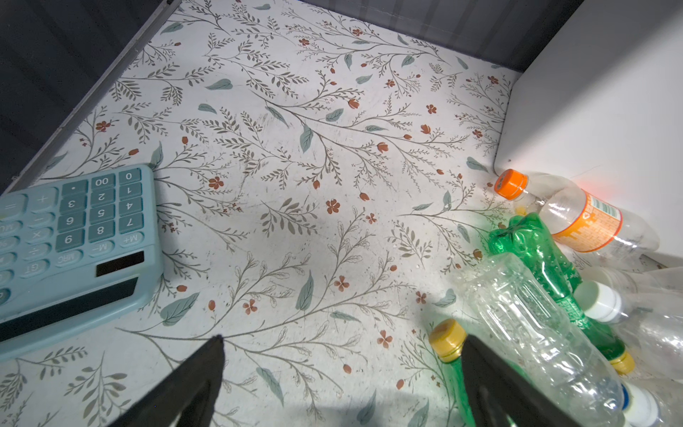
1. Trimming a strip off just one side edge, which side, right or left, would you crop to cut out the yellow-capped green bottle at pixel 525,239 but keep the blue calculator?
right
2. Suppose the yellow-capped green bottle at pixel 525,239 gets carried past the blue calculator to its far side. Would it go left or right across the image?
left
